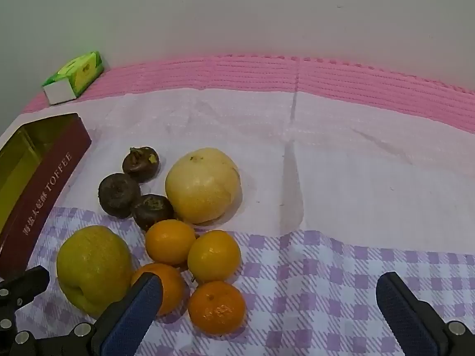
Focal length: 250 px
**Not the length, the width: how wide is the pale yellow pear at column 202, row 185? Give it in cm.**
6.1 cm

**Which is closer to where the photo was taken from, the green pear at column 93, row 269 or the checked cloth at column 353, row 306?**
the green pear

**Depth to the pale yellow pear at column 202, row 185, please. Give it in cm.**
18.7 cm

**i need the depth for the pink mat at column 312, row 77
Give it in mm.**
381 mm

